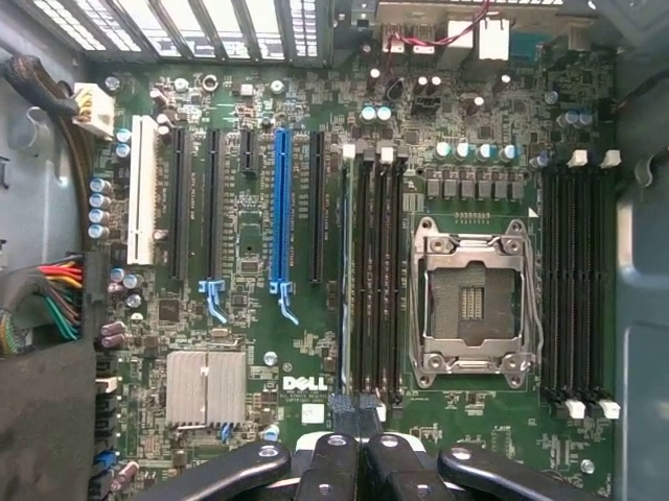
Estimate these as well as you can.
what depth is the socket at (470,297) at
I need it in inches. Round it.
It's 10 in away.

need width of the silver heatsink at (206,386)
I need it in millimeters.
It measures about 44 mm.

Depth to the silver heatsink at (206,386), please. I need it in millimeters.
Roughly 239 mm.

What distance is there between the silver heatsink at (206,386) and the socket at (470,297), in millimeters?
They're about 166 mm apart.

